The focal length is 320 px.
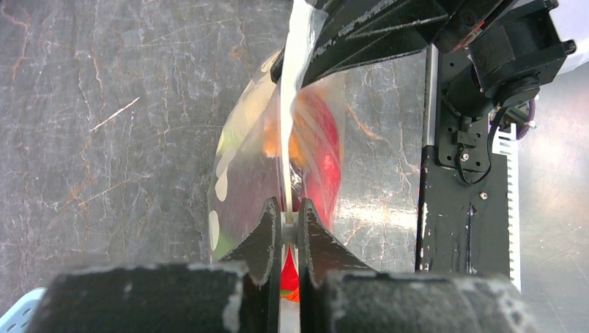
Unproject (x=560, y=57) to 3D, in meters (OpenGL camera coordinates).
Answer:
(0.241, 0.099, -0.282)

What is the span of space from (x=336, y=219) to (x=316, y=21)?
286 mm

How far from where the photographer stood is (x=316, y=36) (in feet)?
0.412

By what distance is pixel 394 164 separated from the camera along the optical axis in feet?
1.331

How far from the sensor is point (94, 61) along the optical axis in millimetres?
400

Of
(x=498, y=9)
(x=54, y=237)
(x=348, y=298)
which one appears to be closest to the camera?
(x=348, y=298)

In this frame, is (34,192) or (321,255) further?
(34,192)

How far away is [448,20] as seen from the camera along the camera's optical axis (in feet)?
0.462

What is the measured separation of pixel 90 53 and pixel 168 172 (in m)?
0.191

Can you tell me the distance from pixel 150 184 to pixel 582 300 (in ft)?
1.771

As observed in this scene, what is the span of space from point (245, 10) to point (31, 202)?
1.161ft

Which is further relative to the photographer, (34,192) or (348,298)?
(34,192)

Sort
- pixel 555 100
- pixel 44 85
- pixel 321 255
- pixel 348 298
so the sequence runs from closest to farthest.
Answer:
1. pixel 348 298
2. pixel 321 255
3. pixel 44 85
4. pixel 555 100

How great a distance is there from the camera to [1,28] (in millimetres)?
399

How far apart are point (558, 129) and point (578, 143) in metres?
0.033

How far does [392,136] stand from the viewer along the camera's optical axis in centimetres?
41.5

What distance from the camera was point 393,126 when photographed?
16.49 inches

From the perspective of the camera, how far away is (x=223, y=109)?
40.1cm

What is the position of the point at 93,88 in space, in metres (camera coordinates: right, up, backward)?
(-0.250, 0.097, -0.391)

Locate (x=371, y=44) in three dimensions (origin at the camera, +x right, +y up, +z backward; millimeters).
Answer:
(36, 57, -147)

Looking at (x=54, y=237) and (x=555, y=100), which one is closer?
(x=54, y=237)

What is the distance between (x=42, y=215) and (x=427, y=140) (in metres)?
0.469

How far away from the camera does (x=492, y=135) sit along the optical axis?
39.2 cm
